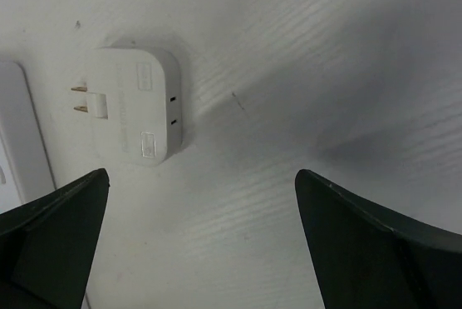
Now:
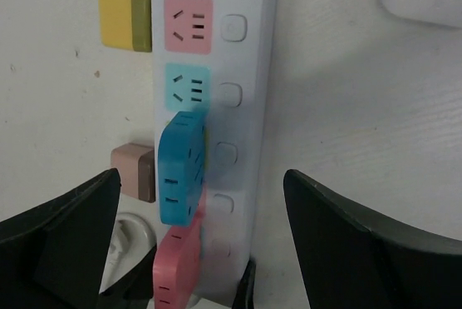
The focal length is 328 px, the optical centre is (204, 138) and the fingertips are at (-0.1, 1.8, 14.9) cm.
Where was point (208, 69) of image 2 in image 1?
out of view
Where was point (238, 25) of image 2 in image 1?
out of view
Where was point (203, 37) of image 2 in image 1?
out of view
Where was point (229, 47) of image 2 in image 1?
[0, 187]
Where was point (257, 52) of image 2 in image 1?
[17, 191]
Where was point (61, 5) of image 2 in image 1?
out of view
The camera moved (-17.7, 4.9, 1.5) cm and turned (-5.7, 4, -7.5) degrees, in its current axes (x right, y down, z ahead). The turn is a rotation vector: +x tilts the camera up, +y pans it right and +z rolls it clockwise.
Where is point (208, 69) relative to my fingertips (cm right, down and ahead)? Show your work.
Match in image 1: out of view, so can't triangulate
Depth by eye ≈ 21.3 cm
Right of the camera = (x - centre x) * depth / focal length = (208 - 204) * 21.3 / 328 = 0.3 cm
Down from the camera = (y - centre y) * depth / focal length = (69 - 138) * 21.3 / 328 = -4.5 cm
Offset = (right, down, depth) - fingertips = (0.3, -4.5, 21.3) - (-0.1, 1.8, 14.9) = (0.4, -6.3, 6.4) cm
Would closing now pinch that exact spot? no
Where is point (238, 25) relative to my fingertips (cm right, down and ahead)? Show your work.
Match in image 1: out of view, so can't triangulate
Depth by eye ≈ 19.5 cm
Right of the camera = (x - centre x) * depth / focal length = (238 - 204) * 19.5 / 328 = 2.0 cm
Down from the camera = (y - centre y) * depth / focal length = (25 - 138) * 19.5 / 328 = -6.7 cm
Offset = (right, down, depth) - fingertips = (2.0, -6.7, 19.5) - (-0.1, 1.8, 14.9) = (2.1, -8.5, 4.6) cm
Would closing now pinch that exact spot? no
